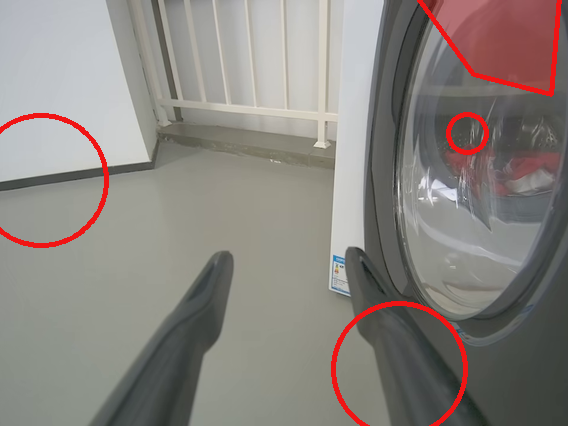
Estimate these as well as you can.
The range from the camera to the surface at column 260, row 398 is 0.504 metres.
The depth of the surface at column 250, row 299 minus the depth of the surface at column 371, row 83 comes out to 0.279 metres.
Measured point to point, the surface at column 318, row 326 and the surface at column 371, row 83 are 0.487 metres apart.
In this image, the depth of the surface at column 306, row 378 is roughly 0.527 metres.
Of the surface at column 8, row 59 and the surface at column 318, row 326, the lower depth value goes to the surface at column 318, row 326.
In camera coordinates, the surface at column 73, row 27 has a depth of 1.149 metres.
